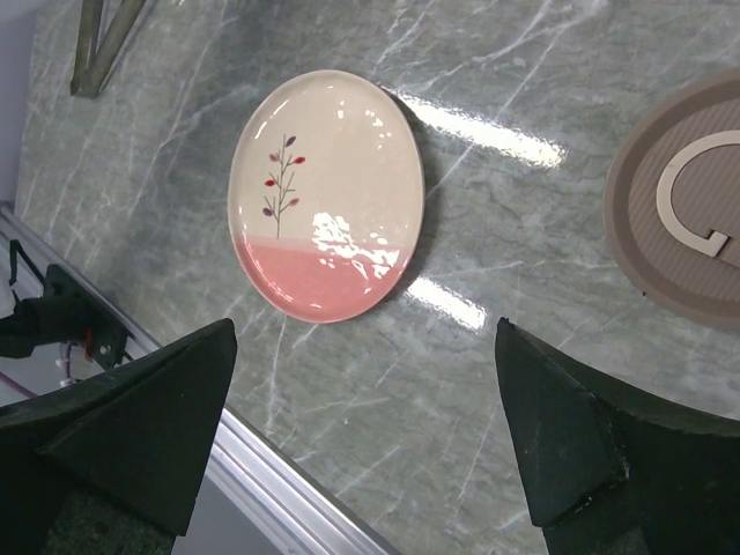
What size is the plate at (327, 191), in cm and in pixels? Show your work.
Actual size: about 20.9 cm
Edge pixels: (326, 69), (326, 323)
Size in pixels = 323 - 69 = 254 px
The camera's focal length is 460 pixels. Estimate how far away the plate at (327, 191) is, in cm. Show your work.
Distance from the camera = focal length * actual size / size in pixels = 460 * 20.9 / 254 = 37.9 cm
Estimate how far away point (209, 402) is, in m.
0.128
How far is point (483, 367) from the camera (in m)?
0.331
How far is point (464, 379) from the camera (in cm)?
34.0
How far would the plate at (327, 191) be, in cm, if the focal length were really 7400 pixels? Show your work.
Distance from the camera = focal length * actual size / size in pixels = 7400 * 20.9 / 254 = 608.9 cm
